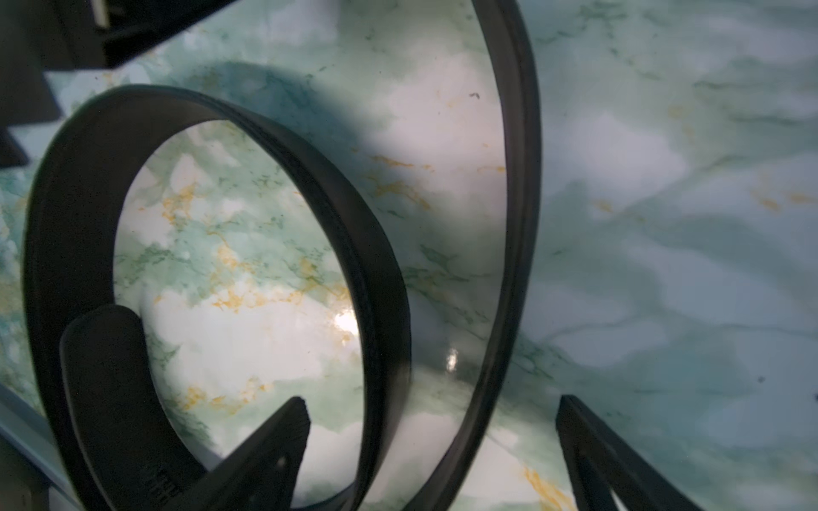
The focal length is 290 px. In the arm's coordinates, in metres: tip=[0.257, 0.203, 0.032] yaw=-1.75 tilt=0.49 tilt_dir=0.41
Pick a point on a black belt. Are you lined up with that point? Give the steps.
Black belt: at (129, 462)
Going straight down, the gripper lands at: (441, 377)
Error right in the picture ≈ -0.170 m
Error up in the picture ≈ -0.061 m
Picture right, in the arm's axes = (cos(yaw), sin(yaw)) = (cos(-1.75), sin(-1.75)) = (-0.178, -0.984)
Picture up, in the arm's axes = (-sin(yaw), cos(yaw)) = (0.984, -0.178)
Move = error right * picture right + error up * picture up = -0.170 * (-0.178, -0.984) + (-0.061) * (0.984, -0.178) = (-0.030, 0.178) m
Target = tip + move = (0.257, 0.203) + (-0.030, 0.178) = (0.227, 0.381) m
Length of the move = sqrt((-0.030)^2 + 0.178^2) = 0.181 m
Lined up (within 0.02 m)? 0.181 >= 0.02, so no
